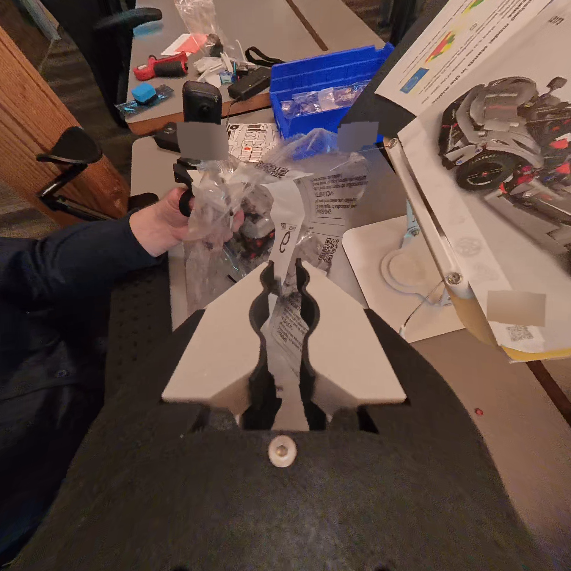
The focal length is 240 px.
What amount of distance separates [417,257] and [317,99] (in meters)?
0.467

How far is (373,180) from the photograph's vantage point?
0.515 metres

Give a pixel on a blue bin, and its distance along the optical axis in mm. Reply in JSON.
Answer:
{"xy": [324, 89], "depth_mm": 604}

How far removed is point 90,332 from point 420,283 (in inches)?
23.59

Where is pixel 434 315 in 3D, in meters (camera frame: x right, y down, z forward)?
(0.234, 0.048, 0.377)

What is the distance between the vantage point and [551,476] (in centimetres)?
28.6

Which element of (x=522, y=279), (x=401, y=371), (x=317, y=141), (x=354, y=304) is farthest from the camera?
(x=522, y=279)

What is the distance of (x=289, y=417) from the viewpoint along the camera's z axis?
1.094ft

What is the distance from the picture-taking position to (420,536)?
3.9cm

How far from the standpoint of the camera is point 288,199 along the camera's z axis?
0.151m

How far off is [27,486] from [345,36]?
49.17 inches

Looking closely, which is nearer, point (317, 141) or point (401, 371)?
point (401, 371)

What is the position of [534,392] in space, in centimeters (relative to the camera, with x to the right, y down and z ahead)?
(33.7, 14.5, 32.4)

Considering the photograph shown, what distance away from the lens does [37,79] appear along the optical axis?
1.740ft

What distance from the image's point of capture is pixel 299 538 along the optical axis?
0.039m

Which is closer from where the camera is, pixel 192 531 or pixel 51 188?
pixel 192 531

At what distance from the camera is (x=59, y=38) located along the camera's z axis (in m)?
2.947

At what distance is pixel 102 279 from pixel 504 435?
2.090ft
